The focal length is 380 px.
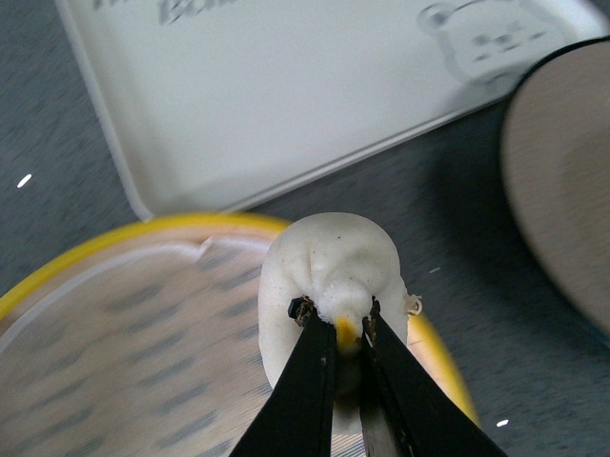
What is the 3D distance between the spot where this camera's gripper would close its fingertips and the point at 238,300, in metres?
0.10

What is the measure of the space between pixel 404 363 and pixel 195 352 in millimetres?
134

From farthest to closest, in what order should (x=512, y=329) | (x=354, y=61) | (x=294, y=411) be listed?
(x=354, y=61)
(x=512, y=329)
(x=294, y=411)

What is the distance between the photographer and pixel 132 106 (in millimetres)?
272

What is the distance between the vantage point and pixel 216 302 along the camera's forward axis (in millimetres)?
192

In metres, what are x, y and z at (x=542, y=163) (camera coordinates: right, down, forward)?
(0.142, -0.042, 0.225)

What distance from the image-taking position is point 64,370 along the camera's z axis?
6.95 inches

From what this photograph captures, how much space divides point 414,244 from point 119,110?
22.4 cm

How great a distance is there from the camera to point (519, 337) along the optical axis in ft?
0.73

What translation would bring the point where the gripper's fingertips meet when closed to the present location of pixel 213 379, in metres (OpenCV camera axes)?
(-0.052, 0.047, 0.078)

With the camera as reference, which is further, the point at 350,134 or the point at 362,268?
the point at 350,134

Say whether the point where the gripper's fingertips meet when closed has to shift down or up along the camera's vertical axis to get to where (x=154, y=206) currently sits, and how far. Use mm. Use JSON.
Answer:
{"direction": "up", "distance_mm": 39}

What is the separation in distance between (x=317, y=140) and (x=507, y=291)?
15.7cm

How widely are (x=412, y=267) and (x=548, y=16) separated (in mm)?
265

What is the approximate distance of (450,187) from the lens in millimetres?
257

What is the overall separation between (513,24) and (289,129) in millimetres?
220

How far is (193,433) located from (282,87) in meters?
0.23

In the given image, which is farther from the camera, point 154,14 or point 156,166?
point 154,14

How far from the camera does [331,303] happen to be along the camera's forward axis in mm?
86

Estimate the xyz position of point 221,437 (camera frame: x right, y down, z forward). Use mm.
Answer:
(-38, 92, 171)

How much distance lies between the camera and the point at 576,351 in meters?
0.22

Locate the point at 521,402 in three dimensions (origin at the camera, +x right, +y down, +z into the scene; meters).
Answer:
(0.121, 0.094, 0.211)

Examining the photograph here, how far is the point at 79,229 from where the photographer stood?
23.3cm

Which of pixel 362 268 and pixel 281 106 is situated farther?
pixel 281 106

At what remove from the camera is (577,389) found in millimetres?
214

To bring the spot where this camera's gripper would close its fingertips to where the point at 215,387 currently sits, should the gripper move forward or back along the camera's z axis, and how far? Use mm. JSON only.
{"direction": "forward", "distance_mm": 77}

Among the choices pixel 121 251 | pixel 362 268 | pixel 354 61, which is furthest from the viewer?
pixel 354 61
